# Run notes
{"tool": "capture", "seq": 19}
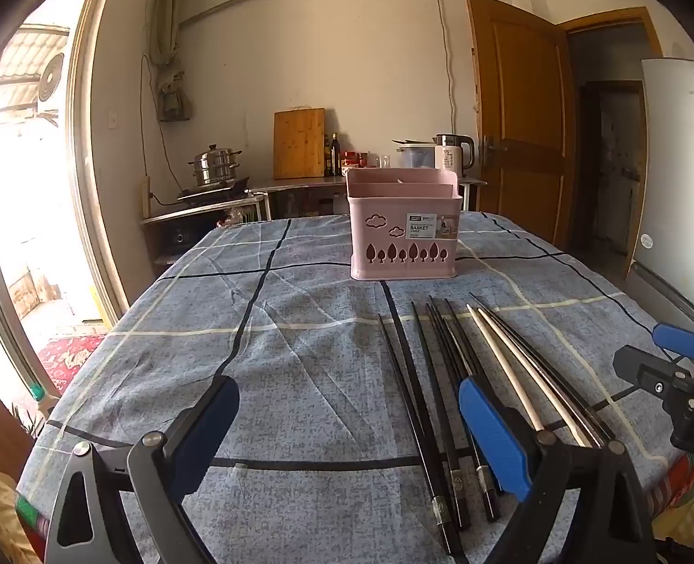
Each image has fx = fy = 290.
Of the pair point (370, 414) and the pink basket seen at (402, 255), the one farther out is the pink basket seen at (402, 255).
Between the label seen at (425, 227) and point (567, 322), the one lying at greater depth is the label seen at (425, 227).
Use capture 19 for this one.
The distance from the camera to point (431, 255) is 14.7 inches.
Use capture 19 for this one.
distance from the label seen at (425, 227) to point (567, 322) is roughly 8.4 inches
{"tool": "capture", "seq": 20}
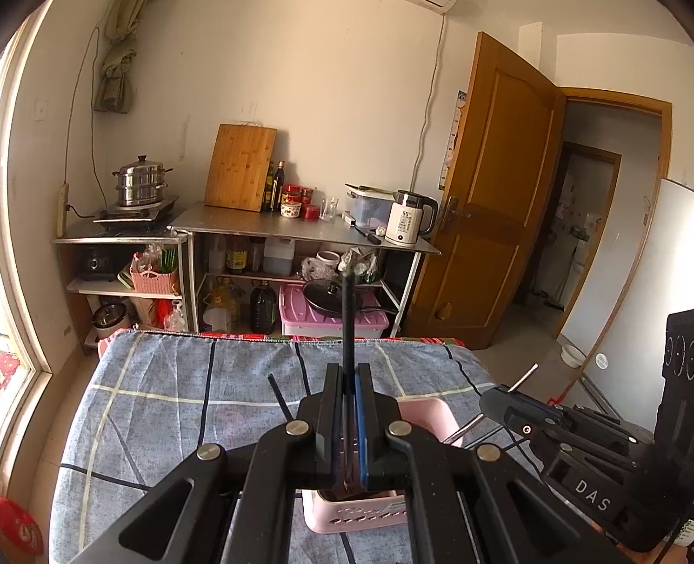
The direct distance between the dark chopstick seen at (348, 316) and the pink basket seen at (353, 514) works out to 9.4 inches.
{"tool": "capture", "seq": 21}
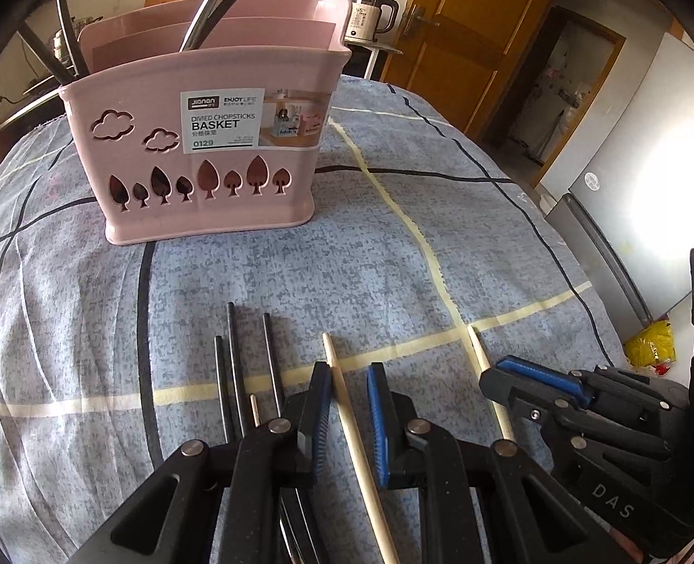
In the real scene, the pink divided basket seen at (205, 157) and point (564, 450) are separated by 8.1 inches, point to point.
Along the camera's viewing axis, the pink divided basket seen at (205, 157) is 4.9 inches out.
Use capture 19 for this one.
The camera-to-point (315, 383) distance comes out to 8.5 inches.
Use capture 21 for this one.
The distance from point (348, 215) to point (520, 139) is 144.6 inches.
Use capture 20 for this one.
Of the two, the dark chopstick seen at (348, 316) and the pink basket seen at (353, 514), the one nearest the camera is the dark chopstick.
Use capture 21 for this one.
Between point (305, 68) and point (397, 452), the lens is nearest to point (397, 452).
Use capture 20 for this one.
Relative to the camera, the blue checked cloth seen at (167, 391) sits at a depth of 14.2 inches.
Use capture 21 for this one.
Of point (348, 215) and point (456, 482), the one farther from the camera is point (348, 215).
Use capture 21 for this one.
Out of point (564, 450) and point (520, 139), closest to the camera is point (564, 450).
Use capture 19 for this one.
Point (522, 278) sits 13.8 inches from the camera.
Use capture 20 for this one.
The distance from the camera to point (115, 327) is 42.2 inches.
